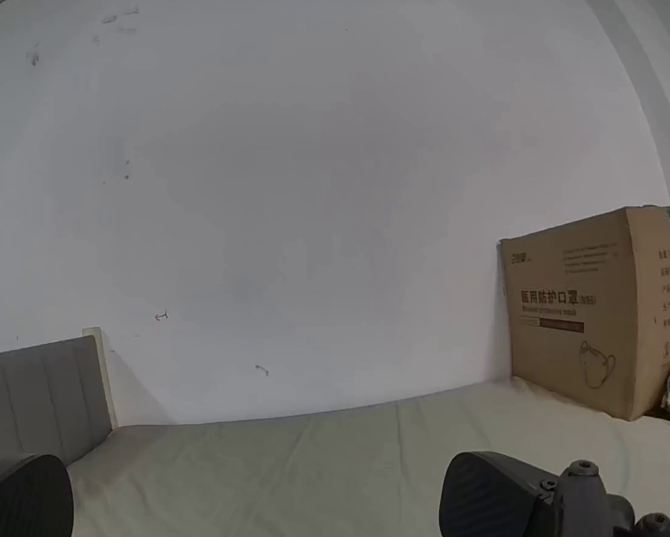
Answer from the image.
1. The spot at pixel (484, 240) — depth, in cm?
Around 123.5 centimeters
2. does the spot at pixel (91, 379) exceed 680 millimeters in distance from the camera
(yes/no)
Yes
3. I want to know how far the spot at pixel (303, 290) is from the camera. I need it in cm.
Around 114.9 centimeters
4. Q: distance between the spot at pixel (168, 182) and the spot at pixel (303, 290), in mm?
Around 629 millimeters
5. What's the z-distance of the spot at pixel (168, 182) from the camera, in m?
Around 1.125 meters
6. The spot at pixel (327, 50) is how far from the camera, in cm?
Around 123.2 centimeters
